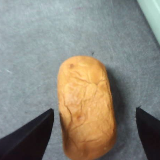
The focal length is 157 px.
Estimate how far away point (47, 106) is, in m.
0.17
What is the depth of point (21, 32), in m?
0.20
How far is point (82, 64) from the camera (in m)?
0.13
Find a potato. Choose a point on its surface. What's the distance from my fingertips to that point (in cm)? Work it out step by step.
Where the fingertips would meet: pixel (95, 113), depth ≈ 12.3 cm
Potato: pixel (86, 107), depth ≈ 12.0 cm
Forward = object depth − fingertip depth = 12.0 − 12.3 = -0.3 cm
Right of the fingertips ≈ -0.7 cm
Down from the fingertips ≈ -0.5 cm
Straight-line distance = √(forward² + right² + down²) = √((-0.3)² + (-0.7)² + (-0.5)²) = 0.9 cm
